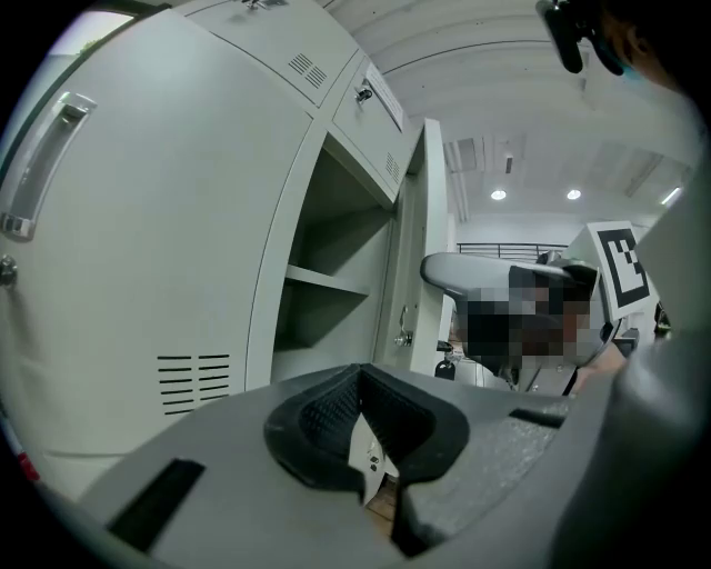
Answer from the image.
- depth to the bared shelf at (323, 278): 29.9 cm
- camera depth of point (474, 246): 543.1 cm
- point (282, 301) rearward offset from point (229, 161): 49.5 cm
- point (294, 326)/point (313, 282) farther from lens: point (294, 326)
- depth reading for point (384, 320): 38.5 cm
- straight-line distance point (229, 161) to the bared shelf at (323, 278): 22.1 cm
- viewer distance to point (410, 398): 6.6 cm
